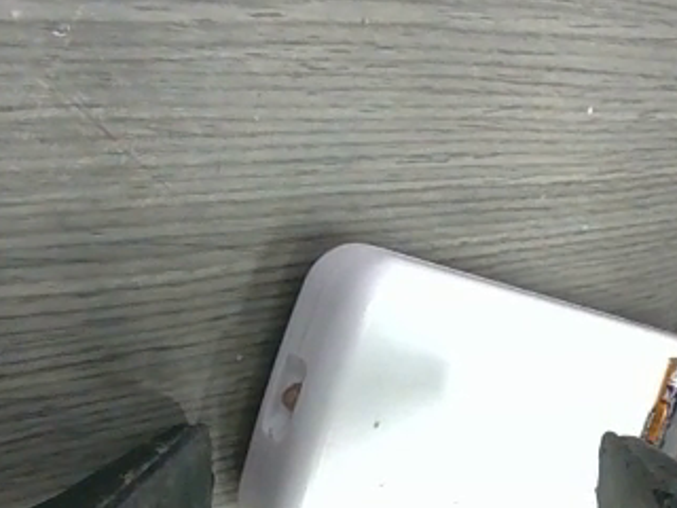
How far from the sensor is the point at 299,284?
0.520 ft

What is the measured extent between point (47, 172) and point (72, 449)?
0.04 metres

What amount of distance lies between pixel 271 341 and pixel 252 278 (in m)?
0.01

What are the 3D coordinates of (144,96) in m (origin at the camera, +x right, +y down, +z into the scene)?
(-0.027, -0.022, 0.133)

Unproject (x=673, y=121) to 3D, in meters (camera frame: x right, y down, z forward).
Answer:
(0.080, -0.031, 0.215)

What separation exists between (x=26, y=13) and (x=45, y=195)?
2.3cm

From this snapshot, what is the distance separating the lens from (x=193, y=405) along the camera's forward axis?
15.1 cm

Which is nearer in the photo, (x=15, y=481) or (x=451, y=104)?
(x=15, y=481)

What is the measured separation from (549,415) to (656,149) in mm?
71

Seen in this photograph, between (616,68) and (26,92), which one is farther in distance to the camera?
(616,68)

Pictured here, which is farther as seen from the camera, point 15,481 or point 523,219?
point 523,219

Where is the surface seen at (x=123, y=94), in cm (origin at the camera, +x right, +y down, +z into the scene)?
(-2.9, -2.2, 13.1)

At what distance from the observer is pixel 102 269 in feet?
0.44

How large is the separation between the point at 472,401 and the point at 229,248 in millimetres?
56

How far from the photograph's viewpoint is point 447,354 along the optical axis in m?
0.16

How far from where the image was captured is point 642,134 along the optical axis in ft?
0.68

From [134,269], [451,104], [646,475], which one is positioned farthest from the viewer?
[451,104]

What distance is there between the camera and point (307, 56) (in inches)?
5.83

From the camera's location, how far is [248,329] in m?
0.15

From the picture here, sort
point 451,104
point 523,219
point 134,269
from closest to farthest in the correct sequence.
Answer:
1. point 134,269
2. point 451,104
3. point 523,219

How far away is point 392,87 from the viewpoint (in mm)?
160

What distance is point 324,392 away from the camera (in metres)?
0.15
